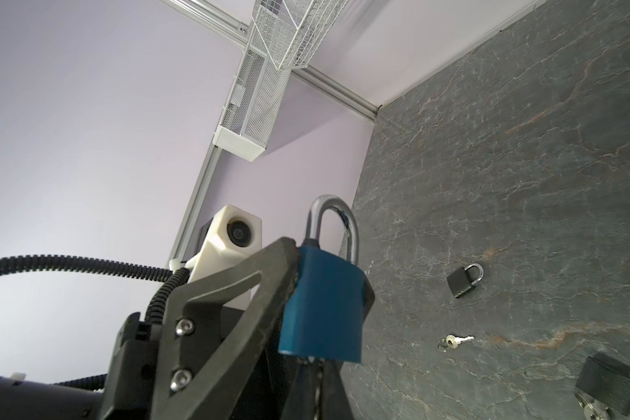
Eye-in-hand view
1. If the image were rotated by two quarter turns, would the black padlock at [463, 283] sit on the left or right?
left
2. If this photo were mirrored horizontally, would the blue padlock at [328, 302] appear to the left or right of the black padlock at [463, 283]?
right
3. Which of the blue padlock at [328, 302] or the black padlock at [463, 283] could a straight wire from the camera reach only using the longer length?
the black padlock
4. Flicking between left and right images of a stereo camera here, which would appear to jump less: the black padlock at [463, 283] or the blue padlock at [328, 302]?
the black padlock
